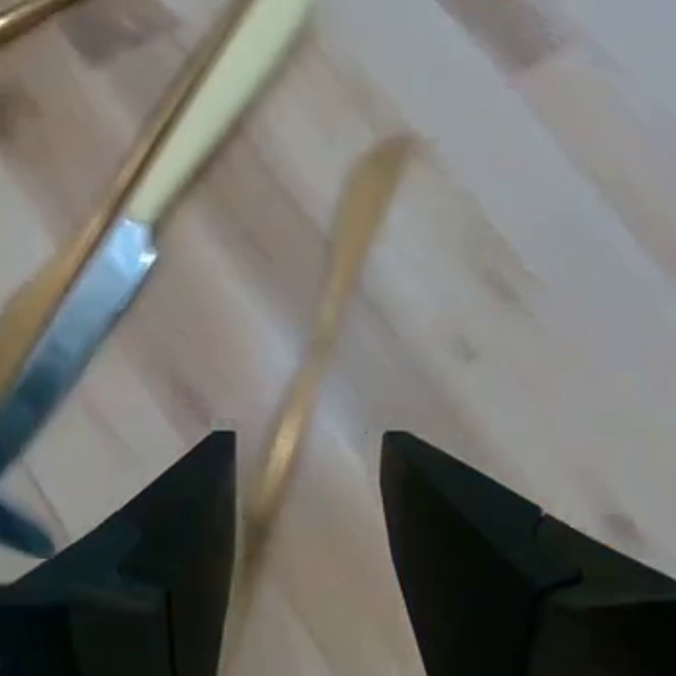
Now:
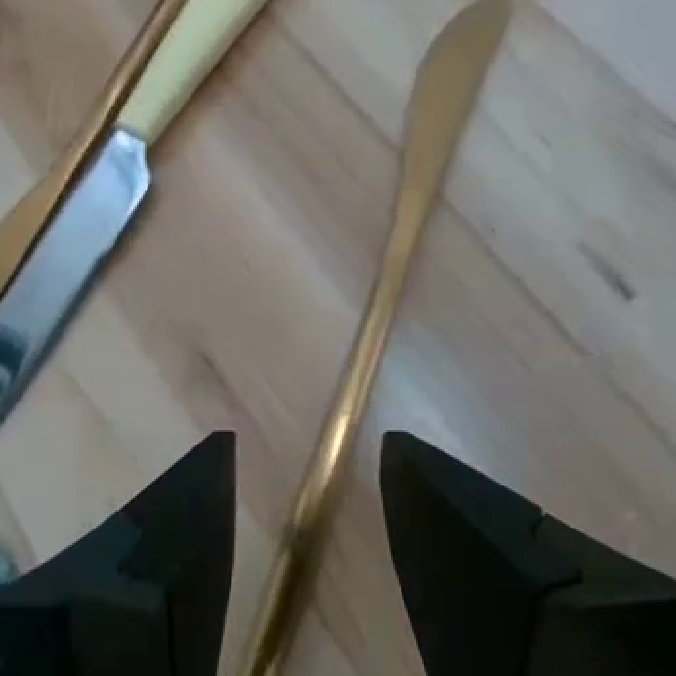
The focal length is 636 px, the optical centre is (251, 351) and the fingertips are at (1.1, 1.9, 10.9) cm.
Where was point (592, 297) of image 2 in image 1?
[447, 360]
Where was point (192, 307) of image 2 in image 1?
[179, 353]
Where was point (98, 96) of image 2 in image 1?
[108, 182]
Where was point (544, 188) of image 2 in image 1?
[422, 280]
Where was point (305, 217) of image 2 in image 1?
[261, 289]
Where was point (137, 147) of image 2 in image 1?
[144, 229]
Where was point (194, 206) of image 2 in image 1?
[182, 276]
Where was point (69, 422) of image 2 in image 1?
[89, 436]
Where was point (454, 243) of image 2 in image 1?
[361, 314]
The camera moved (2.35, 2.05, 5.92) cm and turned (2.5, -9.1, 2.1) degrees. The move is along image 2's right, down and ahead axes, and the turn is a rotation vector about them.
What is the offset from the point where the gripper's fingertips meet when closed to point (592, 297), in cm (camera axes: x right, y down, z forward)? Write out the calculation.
In image 1: (447, 360)
Lens distortion: small
Corrected for the turn = (447, 360) rotated by (-2.5, 9.1, -2.1) degrees = (565, 380)
Disparity in y = 380 − 297 = 83 px
Pixels from centre = 380 − 351 = 29 px
Depth = (focal length × move down − pixels from centre × move ahead) / disparity = (636 × 2.05 − 29 × 5.92) / 83 = (1303.8 − 171.68) / 83 = 1132.12 / 83 = 13.6 cm
Right of the camera = (x − centre x) × depth / focal length = (592 − 251) × 13.6 / 636 = 7.3 cm
Down from the camera = (y − centre y) × depth / focal length = (297 − 351) × 13.6 / 636 = -1.2 cm
From the fingertips = (right, down, depth) − fingertips = (7.3, -1.2, 13.6) − (1.1, 1.9, 10.9) = (6.2, -3.1, 2.7) cm
Would the fingertips close on that exact spot? no
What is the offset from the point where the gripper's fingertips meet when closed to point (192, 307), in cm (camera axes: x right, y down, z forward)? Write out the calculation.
In image 1: (179, 353)
Lens distortion: small
Corrected for the turn = (179, 353) rotated by (-2.5, 9.1, -2.1) degrees = (281, 382)
Disparity in x = 281 − 192 = 89 px
Pixels from centre = 281 − 251 = 30 px
Depth = (focal length × move right − pixels from centre × move ahead) / disparity = (636 × 2.35 − 30 × 5.92) / 89 = (1494.6 − 177.6) / 89 = 1317 / 89 = 14.8 cm
Right of the camera = (x − centre x) × depth / focal length = (192 − 251) × 14.8 / 636 = -1.4 cm
Down from the camera = (y − centre y) × depth / focal length = (307 − 351) × 14.8 / 636 = -1.0 cm
From the fingertips = (right, down, depth) − fingertips = (-1.4, -1.0, 14.8) − (1.1, 1.9, 10.9) = (-2.5, -2.9, 3.9) cm
Would the fingertips close on that exact spot? no
